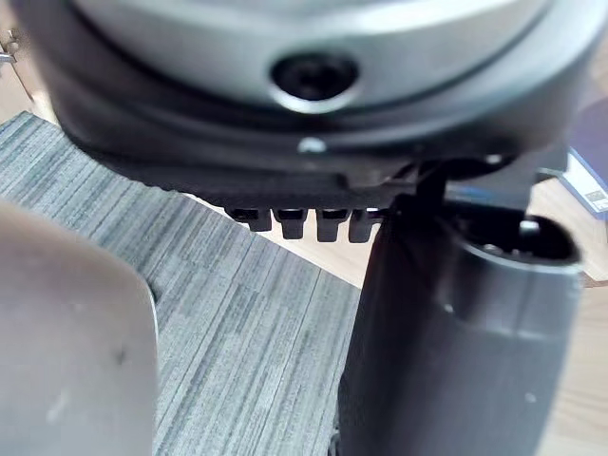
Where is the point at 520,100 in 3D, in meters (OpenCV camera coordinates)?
(0.033, -0.024, 0.046)

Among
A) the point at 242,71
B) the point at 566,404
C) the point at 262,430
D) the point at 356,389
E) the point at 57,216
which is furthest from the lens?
the point at 262,430

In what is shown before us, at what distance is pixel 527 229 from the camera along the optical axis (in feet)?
0.191

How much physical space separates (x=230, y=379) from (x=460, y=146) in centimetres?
60.0

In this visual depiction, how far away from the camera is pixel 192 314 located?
54.4 cm

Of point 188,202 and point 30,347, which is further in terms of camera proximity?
point 188,202

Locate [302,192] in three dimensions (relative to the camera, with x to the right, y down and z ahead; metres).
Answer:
(-0.003, -0.013, 0.071)

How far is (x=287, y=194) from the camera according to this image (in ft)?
0.240

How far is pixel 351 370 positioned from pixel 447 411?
23mm

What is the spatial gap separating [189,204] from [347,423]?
0.597 meters

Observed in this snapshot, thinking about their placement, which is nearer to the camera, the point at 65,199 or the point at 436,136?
the point at 436,136

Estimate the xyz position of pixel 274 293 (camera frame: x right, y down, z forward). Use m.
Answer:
(-0.093, 0.107, 0.622)

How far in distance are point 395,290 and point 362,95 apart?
1.43 inches

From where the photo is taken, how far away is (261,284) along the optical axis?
614mm

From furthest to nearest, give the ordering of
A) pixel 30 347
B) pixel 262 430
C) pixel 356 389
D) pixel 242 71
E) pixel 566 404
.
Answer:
pixel 262 430
pixel 566 404
pixel 30 347
pixel 356 389
pixel 242 71

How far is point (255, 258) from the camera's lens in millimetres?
620

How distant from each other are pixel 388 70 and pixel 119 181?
63.7 cm

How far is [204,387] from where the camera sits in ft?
1.730

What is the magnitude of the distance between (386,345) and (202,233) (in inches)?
23.04

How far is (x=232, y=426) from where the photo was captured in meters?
0.531

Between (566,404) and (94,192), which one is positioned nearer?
(566,404)

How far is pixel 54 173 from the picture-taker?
49.7 cm

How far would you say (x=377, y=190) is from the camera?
2.71 inches
